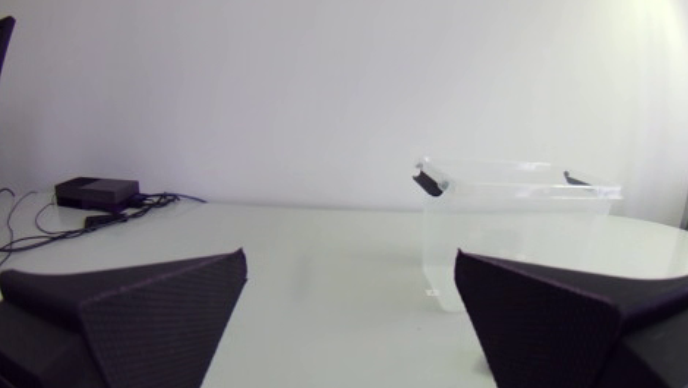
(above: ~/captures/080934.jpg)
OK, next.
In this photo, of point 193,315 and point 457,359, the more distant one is point 457,359.
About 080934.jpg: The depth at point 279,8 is 68.7 centimeters.
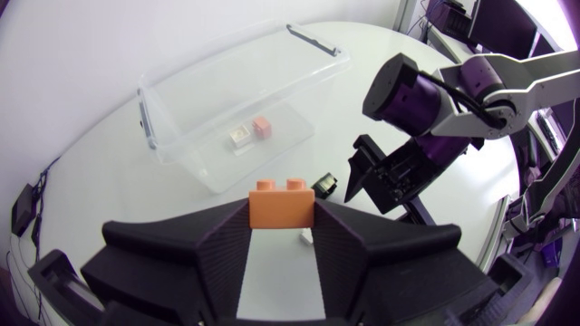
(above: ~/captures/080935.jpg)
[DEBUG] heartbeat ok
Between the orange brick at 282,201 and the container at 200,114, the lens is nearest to the orange brick.
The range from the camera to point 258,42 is 34.3 centimeters.
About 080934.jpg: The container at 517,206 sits 34.3 centimeters from the camera.
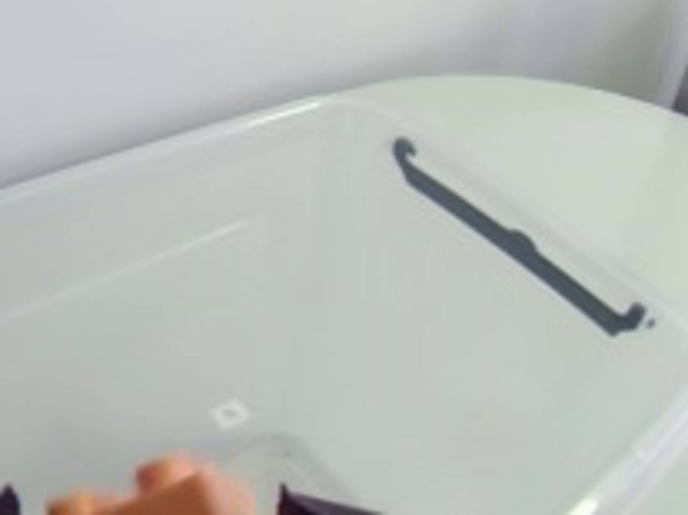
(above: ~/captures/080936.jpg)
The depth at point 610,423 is 26.0 centimeters.
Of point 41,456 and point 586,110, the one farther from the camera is point 586,110.
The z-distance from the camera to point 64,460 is 28.4 centimeters.
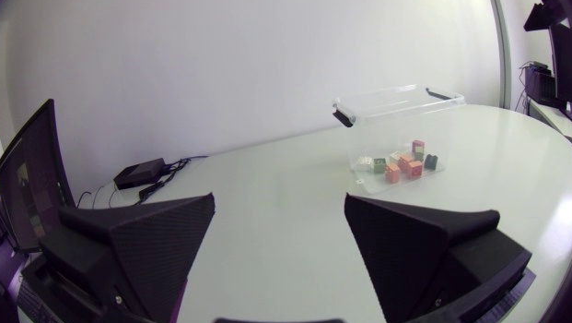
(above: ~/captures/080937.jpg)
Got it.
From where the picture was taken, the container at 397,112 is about 31.4 centimeters away.
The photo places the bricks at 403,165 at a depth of 39.5 centimeters.
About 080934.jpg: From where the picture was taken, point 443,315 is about 39.6 centimeters away.
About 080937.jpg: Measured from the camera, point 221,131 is 78.1 centimeters away.
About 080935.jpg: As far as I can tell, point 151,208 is 31.5 centimeters from the camera.
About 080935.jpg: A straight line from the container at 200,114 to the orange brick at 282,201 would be 32.0 centimeters long.
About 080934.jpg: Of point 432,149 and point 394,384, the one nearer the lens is point 394,384.
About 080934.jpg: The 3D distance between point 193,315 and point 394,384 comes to 27.6 centimeters.
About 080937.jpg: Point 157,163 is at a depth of 72.5 centimeters.
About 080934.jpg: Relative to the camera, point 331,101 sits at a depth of 75.1 centimeters.
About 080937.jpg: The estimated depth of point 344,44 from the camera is 66.5 centimeters.
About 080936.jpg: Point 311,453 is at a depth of 38.2 centimeters.
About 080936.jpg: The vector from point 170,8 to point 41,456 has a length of 39.8 centimeters.
